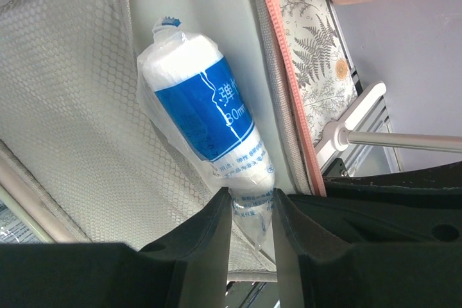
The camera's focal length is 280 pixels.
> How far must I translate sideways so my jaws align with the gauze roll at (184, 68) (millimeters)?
26 left
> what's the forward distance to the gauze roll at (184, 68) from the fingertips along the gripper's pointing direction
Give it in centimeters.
1.5
